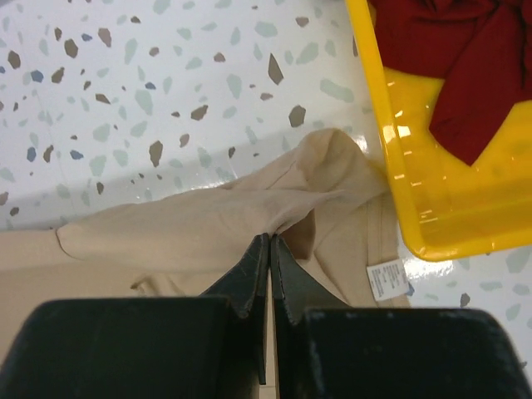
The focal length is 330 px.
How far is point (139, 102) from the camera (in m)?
0.313
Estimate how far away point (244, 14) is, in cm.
28.4
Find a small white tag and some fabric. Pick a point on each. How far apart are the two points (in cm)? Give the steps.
Small white tag: at (388, 280), depth ≈ 27.4 cm
Fabric: at (474, 43), depth ≈ 23.2 cm
Offset in the image plane ≈ 18.6 cm
Depth offset = 27.4 - 23.2 = 4.2 cm
Distance = sqrt(offset in the image plane^2 + depth offset^2) = sqrt(18.6^2 + 4.2^2) = 19.1 cm
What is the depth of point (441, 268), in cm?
27.3
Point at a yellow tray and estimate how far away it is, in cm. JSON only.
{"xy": [459, 209], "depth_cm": 26.3}
